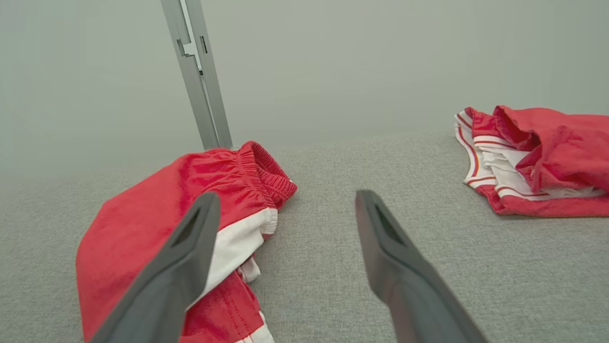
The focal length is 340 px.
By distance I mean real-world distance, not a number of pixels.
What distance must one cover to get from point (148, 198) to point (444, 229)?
0.823ft

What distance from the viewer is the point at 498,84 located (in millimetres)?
783

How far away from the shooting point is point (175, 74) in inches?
29.03

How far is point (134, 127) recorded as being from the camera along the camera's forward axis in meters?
0.790

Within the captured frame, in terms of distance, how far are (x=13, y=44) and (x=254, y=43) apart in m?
0.539

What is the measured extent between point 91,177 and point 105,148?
40.7 centimetres

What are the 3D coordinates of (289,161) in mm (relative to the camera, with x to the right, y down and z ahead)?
(-20, -12, 433)

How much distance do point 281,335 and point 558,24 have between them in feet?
2.783

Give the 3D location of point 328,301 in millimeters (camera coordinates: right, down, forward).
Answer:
(17, 91, 237)

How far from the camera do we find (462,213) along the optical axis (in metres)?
0.308

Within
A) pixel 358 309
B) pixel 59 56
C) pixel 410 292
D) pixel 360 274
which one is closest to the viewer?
pixel 410 292

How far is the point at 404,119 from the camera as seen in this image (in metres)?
0.812

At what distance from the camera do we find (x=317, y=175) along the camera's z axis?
1.287 feet

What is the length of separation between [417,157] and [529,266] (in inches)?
7.16

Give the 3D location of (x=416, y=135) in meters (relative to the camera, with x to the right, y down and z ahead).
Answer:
(0.156, -0.050, 0.488)

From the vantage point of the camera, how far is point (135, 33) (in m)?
0.692

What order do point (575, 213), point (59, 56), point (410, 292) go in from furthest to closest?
point (59, 56), point (575, 213), point (410, 292)

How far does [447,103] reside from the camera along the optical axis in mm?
797

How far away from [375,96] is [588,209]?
532 mm

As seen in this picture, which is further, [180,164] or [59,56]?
[59,56]

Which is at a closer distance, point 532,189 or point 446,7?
point 532,189

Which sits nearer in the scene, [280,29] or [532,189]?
[532,189]

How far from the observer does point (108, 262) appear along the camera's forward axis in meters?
0.221
